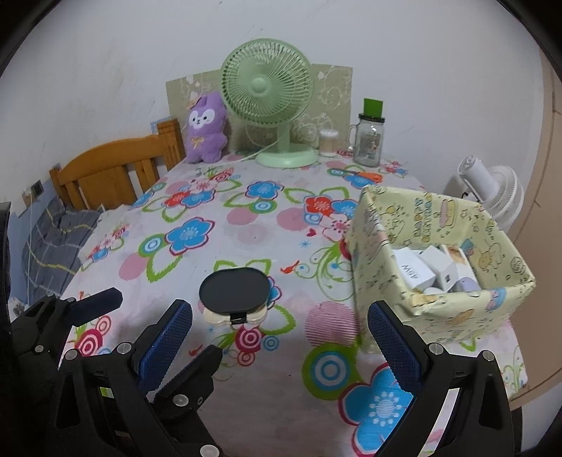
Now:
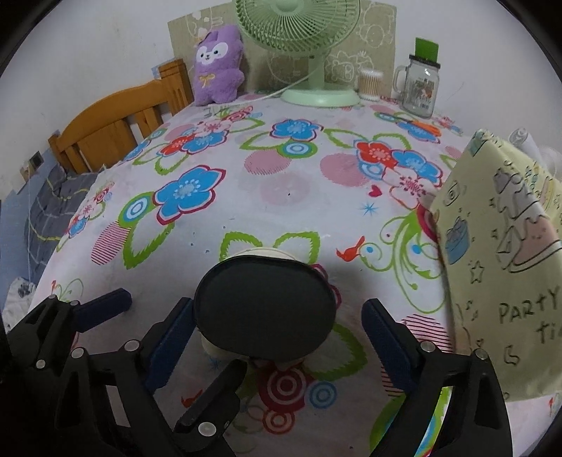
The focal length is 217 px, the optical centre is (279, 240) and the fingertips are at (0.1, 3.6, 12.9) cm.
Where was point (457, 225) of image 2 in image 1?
[356, 247]
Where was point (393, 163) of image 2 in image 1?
[330, 211]
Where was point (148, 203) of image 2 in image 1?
[161, 241]
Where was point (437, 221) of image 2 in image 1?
[348, 247]
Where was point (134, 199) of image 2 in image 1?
[149, 238]
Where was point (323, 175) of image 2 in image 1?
[278, 225]
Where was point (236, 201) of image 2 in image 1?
[222, 242]
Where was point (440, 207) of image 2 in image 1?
[349, 238]
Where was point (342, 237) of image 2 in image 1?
[285, 261]
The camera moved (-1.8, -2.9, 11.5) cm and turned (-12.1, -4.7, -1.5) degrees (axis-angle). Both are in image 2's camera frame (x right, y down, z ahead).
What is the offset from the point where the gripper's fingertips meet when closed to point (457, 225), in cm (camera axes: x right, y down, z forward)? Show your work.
Match in image 1: (356, 247)
Lens distortion: too large to triangulate
Depth ≈ 11.4 cm
Right of the camera ≈ 12.5 cm
Down from the camera ≈ -1.1 cm
Offset = (right, down, depth) − fingertips = (12.5, -1.1, 11.4) − (0.1, 3.6, 12.9) = (12.4, -4.7, -1.5) cm
Would closing now pinch that exact spot? no
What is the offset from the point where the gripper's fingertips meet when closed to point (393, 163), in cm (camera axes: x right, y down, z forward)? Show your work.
Match in image 1: (330, 211)
Lens distortion: too large to triangulate
Depth ≈ 22.1 cm
Right of the camera ≈ 13.6 cm
Down from the camera ≈ -9.2 cm
Offset = (right, down, depth) − fingertips = (13.6, -9.2, 22.1) − (0.1, 3.6, 12.9) = (13.5, -12.8, 9.2) cm
Would closing now pinch that exact spot? no
